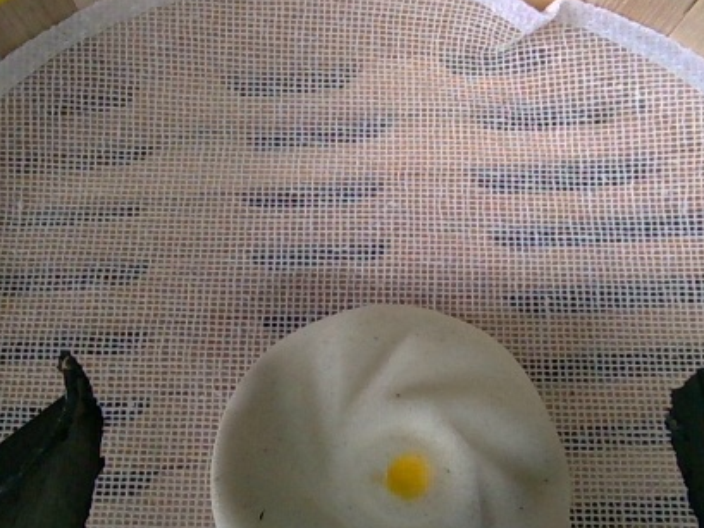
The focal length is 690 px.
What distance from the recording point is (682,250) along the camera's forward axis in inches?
5.47

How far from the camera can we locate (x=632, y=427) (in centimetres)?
13.0

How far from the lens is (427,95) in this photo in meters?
0.146

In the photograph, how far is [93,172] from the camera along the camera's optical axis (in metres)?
0.136

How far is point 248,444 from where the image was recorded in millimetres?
98

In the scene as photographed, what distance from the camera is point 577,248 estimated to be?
140 mm

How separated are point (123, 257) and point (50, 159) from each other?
25 mm

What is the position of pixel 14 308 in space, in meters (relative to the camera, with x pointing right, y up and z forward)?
(-0.065, -0.009, 0.129)

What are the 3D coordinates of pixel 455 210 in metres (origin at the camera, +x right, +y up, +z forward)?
(0.021, 0.011, 0.141)

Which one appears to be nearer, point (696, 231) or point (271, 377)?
point (271, 377)

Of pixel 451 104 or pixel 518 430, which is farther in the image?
pixel 451 104

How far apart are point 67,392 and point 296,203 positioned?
6.3 cm

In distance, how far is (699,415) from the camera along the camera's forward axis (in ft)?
0.312

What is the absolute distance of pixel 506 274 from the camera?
0.138 m

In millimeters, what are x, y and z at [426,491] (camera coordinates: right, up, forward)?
(10, -30, 91)

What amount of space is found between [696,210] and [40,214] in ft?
0.427

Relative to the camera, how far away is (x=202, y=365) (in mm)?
128

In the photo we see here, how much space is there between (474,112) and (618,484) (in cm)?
7.8

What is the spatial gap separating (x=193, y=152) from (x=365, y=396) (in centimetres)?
6.8

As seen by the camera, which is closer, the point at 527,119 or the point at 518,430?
the point at 518,430

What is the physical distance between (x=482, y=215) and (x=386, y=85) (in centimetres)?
3.4
